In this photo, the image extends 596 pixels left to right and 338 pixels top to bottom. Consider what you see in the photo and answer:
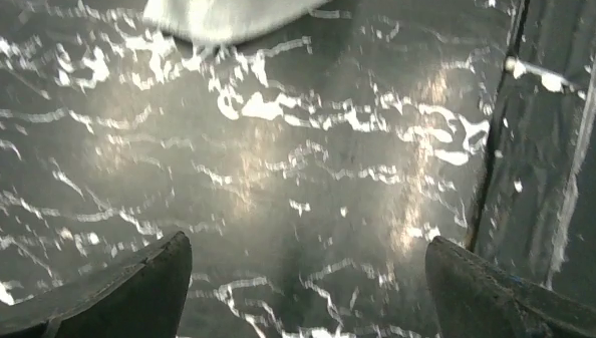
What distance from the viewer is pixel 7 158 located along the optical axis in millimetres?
351

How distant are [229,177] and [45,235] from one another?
0.496 feet

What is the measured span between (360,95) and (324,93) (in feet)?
0.095

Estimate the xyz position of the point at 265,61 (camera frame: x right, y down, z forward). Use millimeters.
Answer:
(-26, -86, 354)

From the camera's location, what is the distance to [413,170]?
0.343m

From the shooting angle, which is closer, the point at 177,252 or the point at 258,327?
the point at 177,252

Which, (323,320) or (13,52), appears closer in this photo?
(323,320)

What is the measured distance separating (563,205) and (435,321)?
13.9 centimetres

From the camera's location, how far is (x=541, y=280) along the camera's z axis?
1.086ft

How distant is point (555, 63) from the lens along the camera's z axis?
1.147 ft

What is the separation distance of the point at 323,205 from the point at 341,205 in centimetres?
1.4

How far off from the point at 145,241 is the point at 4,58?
18.8 centimetres

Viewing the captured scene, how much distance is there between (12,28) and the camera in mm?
362

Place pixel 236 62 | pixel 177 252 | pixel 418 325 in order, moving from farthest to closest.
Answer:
pixel 236 62 > pixel 418 325 > pixel 177 252

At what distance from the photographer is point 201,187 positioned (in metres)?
0.345

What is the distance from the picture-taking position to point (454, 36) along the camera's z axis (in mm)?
353

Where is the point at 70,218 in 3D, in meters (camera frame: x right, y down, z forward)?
(-0.178, 0.039, 0.344)

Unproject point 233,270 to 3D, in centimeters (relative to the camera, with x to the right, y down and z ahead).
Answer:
(-5.0, 7.9, 33.7)

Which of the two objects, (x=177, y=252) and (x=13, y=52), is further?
(x=13, y=52)

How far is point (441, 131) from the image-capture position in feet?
1.133

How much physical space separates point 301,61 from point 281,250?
0.496 ft

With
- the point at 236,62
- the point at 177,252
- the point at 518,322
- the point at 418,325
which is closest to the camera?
the point at 518,322

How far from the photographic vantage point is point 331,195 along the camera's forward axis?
34.2 centimetres
